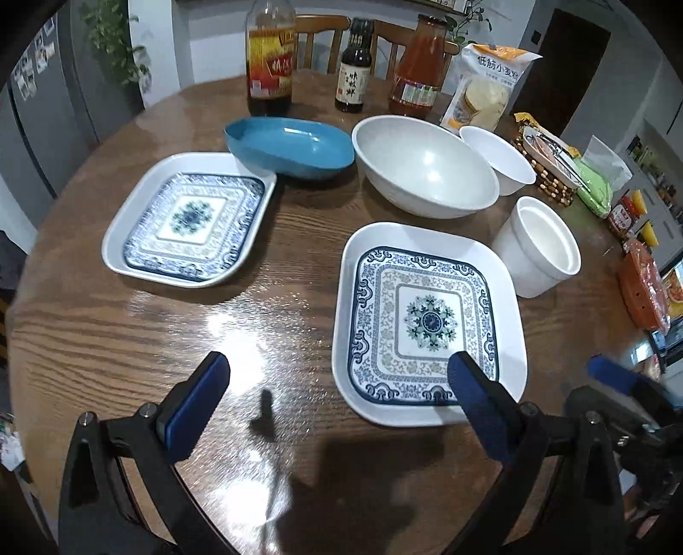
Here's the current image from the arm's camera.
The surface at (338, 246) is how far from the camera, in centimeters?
20.8 cm, roughly.
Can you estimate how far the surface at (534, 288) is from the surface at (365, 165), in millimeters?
Just about 178 mm.
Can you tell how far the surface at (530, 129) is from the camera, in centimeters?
35.8 cm, roughly.
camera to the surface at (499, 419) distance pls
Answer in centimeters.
The camera is 6.3 cm from the surface at (499, 419).
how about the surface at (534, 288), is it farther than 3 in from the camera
Yes
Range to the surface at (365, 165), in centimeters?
Approximately 18.4 cm.
